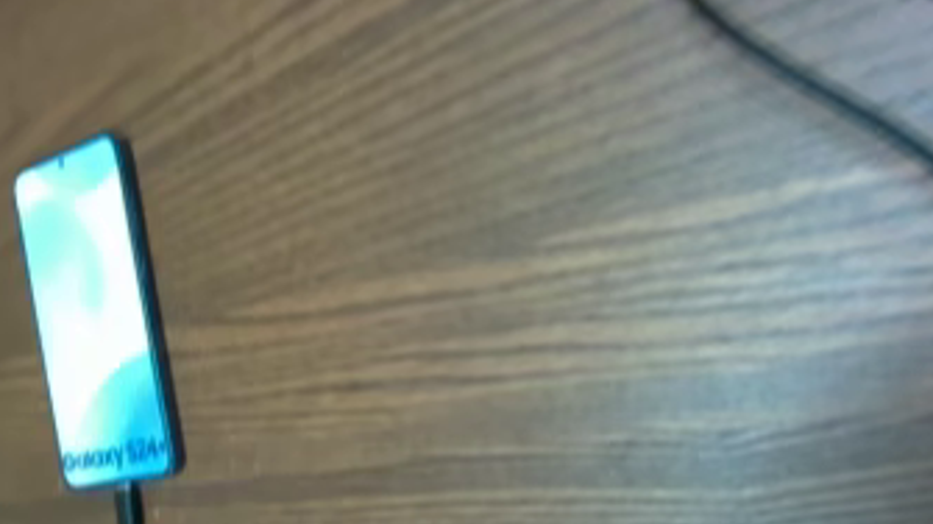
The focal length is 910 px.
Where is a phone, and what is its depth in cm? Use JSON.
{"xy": [84, 252], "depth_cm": 42.2}
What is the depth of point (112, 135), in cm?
41.7
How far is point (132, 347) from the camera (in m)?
0.411
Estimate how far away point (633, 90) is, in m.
0.295
